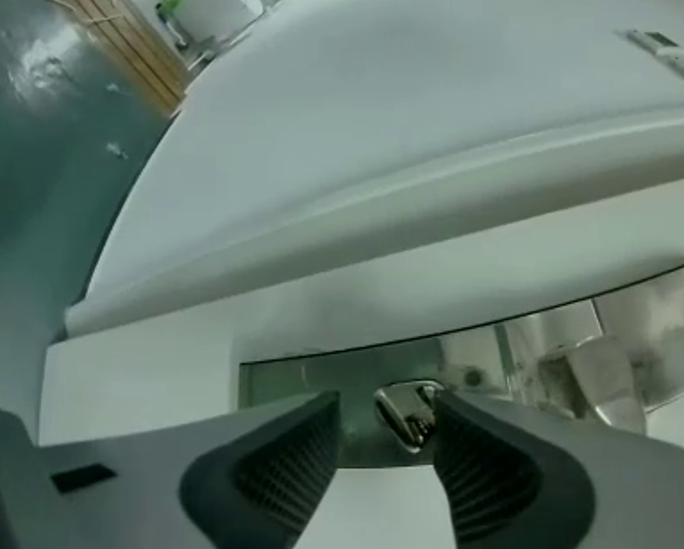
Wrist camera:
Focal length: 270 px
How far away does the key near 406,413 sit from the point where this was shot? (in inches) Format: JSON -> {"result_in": 5.3}
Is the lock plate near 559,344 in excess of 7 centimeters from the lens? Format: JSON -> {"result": true}
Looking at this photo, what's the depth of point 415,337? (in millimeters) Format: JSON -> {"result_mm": 149}
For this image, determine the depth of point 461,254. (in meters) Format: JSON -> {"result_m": 0.151}
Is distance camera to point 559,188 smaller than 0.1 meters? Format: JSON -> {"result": false}
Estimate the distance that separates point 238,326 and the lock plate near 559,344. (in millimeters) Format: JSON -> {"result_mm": 225}
